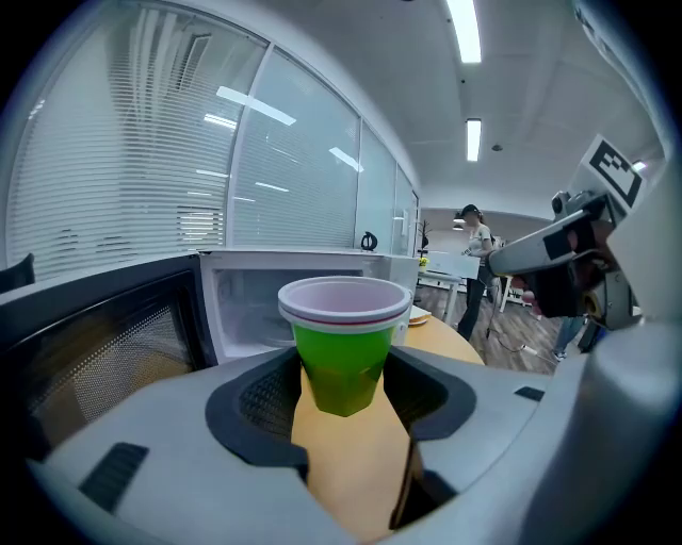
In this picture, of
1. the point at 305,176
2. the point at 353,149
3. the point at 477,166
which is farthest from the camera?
the point at 477,166

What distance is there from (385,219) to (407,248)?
5.177ft

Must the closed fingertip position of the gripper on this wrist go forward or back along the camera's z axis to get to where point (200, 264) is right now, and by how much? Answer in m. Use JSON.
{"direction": "forward", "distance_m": 0.110}

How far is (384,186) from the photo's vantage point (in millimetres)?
2036

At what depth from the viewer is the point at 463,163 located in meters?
3.195

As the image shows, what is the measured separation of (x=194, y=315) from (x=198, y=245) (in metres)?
0.573

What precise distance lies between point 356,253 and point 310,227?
0.877 meters

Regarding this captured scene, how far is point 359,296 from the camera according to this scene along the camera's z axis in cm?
10.7

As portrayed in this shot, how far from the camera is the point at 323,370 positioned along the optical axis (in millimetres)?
78

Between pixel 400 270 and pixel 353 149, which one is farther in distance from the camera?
pixel 353 149

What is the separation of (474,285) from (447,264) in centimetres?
42.7

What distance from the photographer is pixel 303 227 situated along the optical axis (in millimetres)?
1064

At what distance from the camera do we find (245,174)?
0.680 meters

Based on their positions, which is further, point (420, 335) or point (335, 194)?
point (335, 194)

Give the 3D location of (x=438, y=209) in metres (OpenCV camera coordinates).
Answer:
(2.721, -1.746, 3.972)

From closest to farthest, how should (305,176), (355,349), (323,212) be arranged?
1. (355,349)
2. (305,176)
3. (323,212)

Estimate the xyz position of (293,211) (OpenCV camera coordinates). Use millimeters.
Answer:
(-312, -386, 978)

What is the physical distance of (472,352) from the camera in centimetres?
38.2

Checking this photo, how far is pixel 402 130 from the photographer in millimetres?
2390

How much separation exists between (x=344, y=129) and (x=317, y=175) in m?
0.662

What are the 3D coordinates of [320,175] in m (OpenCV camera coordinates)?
(-0.163, -0.722, 1.097)

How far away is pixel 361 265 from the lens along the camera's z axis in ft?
1.094

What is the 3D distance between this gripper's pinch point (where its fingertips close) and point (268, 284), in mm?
267

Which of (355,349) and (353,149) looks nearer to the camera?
(355,349)

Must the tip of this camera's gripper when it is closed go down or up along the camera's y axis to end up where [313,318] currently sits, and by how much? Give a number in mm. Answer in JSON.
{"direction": "up", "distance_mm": 33}

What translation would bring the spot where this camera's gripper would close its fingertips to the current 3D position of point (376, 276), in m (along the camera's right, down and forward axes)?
(0.068, -0.042, 0.235)

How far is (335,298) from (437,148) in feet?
15.545
